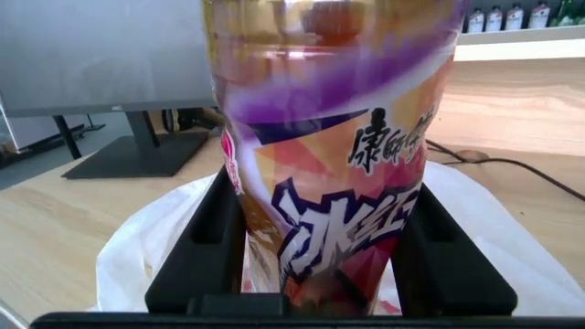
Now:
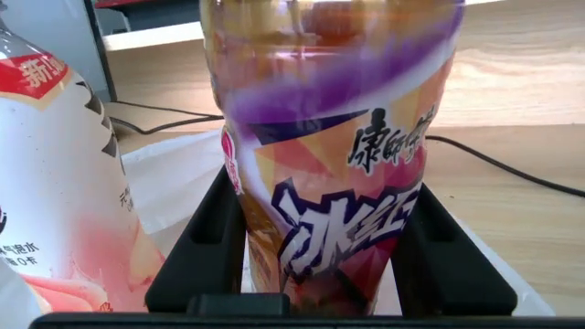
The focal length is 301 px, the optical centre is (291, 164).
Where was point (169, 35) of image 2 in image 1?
hidden
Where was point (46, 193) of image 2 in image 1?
hidden
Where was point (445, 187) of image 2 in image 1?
[517, 205]
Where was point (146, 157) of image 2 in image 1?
hidden
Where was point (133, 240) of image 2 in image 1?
hidden
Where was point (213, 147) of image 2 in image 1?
hidden
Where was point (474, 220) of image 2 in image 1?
[538, 234]
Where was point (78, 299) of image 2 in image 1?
hidden
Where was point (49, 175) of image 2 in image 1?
hidden
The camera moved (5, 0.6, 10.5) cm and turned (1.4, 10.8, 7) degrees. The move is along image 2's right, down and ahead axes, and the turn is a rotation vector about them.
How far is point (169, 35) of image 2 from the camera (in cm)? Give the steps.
Match in image 1: hidden, so can't triangulate
Depth ≈ 35.8 cm
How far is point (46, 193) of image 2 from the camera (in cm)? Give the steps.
Match in image 1: hidden, so can't triangulate
Depth ≈ 11.6 cm
